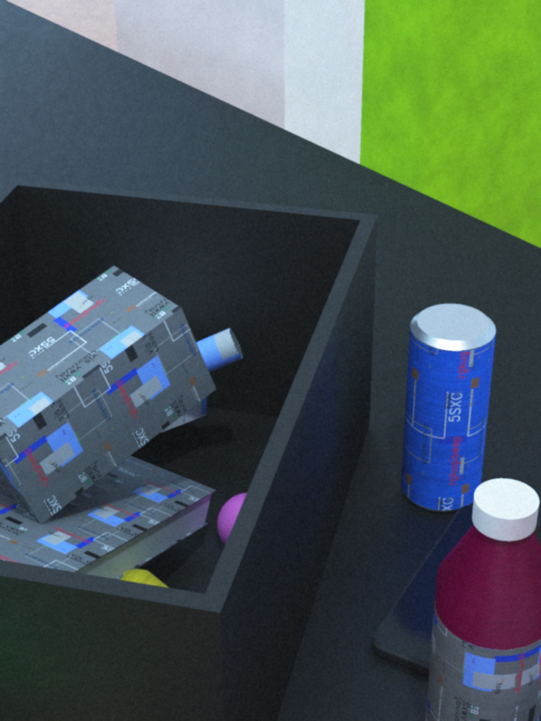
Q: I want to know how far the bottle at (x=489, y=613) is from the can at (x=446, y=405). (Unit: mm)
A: About 221 mm, straight-line.
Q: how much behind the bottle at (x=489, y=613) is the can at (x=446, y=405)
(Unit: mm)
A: About 201 mm.
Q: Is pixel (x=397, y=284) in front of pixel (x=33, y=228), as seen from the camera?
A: Nope
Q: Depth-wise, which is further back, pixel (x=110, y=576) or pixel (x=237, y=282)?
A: That would be pixel (x=237, y=282).
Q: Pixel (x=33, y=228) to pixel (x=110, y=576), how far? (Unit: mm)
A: About 304 mm apart.
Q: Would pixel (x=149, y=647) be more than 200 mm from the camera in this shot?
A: Yep
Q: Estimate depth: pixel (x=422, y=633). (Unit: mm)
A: The camera is 757 mm from pixel (x=422, y=633).
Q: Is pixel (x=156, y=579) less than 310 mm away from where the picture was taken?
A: Nope
